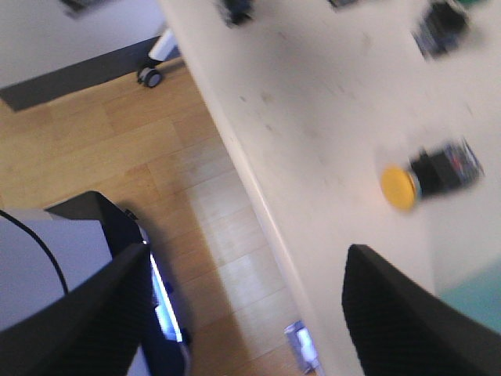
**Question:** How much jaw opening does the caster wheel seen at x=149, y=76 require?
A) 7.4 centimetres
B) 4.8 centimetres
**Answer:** A

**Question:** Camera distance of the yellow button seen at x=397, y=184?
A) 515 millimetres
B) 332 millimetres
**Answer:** B

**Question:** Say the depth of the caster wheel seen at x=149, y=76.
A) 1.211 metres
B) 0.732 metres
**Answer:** A

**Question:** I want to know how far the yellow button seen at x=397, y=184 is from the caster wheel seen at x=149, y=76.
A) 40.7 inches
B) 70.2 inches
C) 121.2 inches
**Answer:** A

